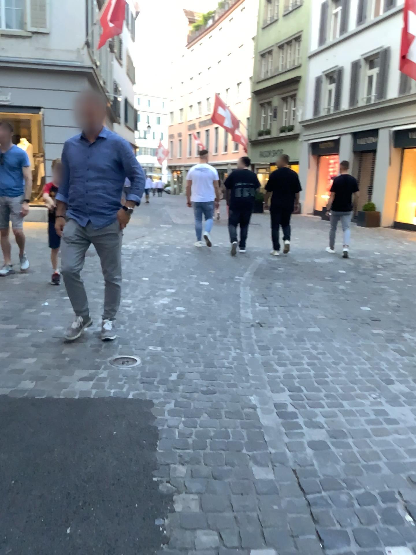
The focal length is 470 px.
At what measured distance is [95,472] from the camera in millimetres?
1952

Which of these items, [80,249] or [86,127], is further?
[80,249]

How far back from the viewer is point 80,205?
329cm

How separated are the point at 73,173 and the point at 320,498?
8.36 ft

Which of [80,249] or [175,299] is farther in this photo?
[175,299]

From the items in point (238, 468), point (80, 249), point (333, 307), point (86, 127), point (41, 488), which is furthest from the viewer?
point (333, 307)

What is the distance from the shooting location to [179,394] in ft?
8.96

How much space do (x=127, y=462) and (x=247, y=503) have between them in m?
0.55

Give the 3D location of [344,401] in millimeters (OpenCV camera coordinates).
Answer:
(806, 760, 2730)

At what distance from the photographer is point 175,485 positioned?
6.29 feet

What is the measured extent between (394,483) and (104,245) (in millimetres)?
2365

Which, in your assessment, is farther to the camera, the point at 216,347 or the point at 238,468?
the point at 216,347

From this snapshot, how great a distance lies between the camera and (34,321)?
12.7 ft

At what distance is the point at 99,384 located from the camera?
9.16ft

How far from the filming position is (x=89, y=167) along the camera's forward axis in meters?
3.25

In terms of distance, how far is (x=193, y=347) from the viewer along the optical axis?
3.56m

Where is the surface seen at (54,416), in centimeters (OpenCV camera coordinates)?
(-79, 74, 239)

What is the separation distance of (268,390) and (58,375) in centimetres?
130

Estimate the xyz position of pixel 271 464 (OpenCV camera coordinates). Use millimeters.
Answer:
(288, 870, 2104)

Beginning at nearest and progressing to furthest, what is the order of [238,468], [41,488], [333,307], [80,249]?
[41,488] → [238,468] → [80,249] → [333,307]

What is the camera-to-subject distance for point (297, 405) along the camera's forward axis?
2676 millimetres

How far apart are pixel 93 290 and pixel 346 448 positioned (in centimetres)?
329

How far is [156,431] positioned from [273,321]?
87.9 inches
